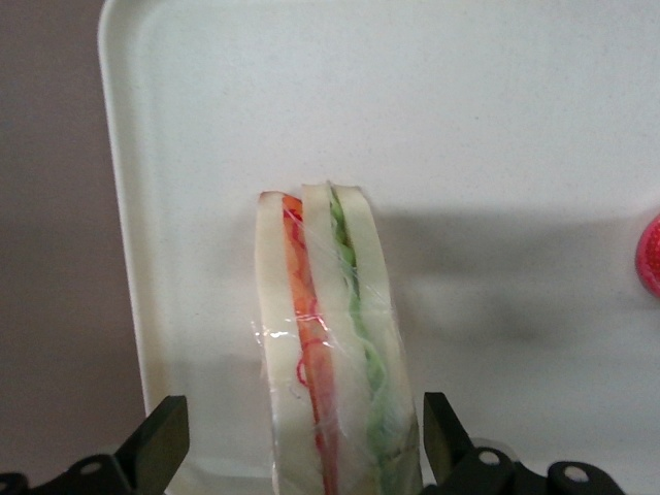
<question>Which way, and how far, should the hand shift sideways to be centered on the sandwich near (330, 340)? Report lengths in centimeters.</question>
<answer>Should be 1.1 centimeters to the right.</answer>
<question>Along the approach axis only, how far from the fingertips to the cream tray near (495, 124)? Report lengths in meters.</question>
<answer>Roughly 0.023 meters ahead of the tips.</answer>
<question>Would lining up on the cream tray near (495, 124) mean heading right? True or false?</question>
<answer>True.</answer>
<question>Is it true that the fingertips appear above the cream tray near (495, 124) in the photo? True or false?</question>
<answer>False.</answer>
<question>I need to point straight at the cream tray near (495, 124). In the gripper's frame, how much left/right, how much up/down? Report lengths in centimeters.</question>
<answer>Shift 8.1 centimeters to the right and 10.5 centimeters up.</answer>
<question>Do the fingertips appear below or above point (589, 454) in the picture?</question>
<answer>The fingertips appear above point (589, 454) in the picture.</answer>
